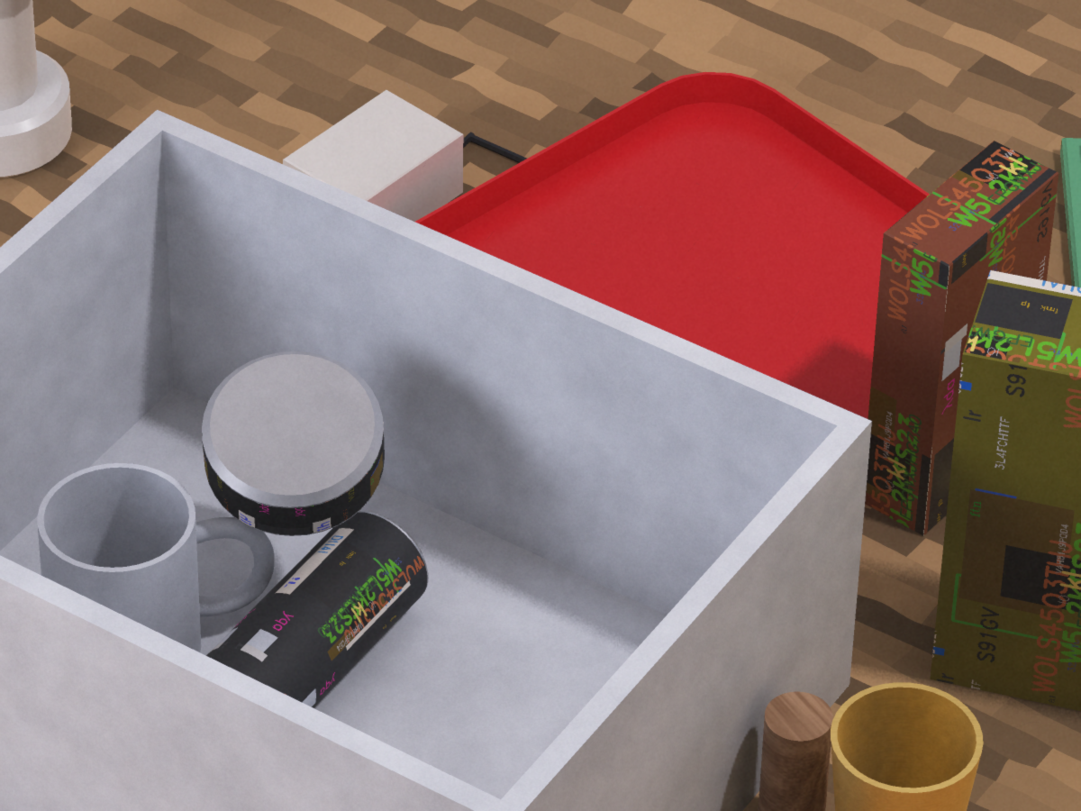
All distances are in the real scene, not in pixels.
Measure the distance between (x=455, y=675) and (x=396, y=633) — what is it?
0.039 m

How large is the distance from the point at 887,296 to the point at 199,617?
0.361 metres

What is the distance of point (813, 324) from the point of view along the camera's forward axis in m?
2.503

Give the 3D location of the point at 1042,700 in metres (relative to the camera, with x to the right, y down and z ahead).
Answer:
(0.238, 0.140, 2.307)

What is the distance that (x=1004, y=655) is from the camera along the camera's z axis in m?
2.294

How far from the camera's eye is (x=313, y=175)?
2.525 m

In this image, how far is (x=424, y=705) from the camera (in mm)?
2297

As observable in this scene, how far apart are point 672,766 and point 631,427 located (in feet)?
0.645

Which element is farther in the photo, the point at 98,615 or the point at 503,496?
the point at 503,496

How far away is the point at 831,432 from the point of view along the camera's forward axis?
2.195 meters

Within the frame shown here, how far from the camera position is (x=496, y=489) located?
7.749 ft

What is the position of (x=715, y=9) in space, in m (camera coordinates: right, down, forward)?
(0.097, -0.220, 2.702)

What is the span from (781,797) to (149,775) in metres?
0.292

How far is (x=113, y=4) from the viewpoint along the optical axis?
8.848 ft

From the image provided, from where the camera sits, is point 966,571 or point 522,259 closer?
point 966,571

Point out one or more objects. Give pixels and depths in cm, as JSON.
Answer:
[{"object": "box", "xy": [939, 317], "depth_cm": 229.8}]

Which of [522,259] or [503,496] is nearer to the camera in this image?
[503,496]

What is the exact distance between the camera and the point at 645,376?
88.70 inches
